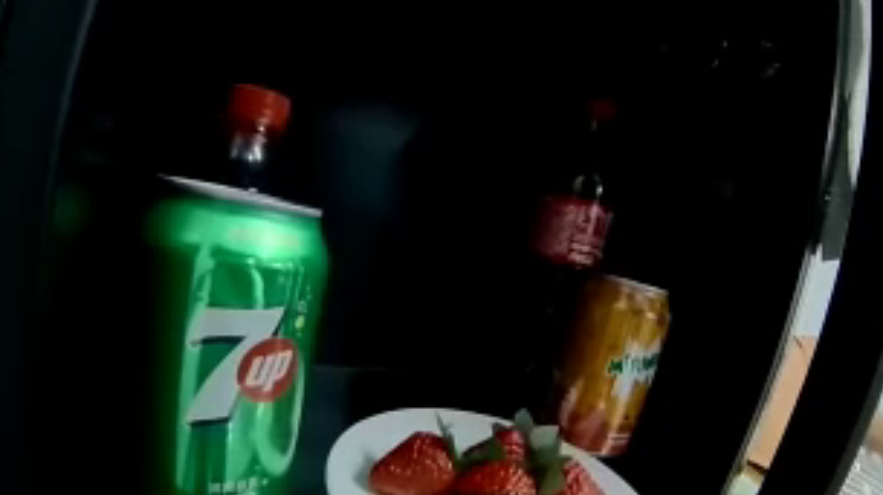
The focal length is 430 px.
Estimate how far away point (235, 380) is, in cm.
10.9
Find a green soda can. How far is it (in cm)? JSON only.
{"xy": [235, 369], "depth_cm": 10.8}
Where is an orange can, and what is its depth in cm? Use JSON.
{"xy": [612, 363], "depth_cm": 24.4}
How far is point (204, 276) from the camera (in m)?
0.100
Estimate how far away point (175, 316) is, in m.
0.099
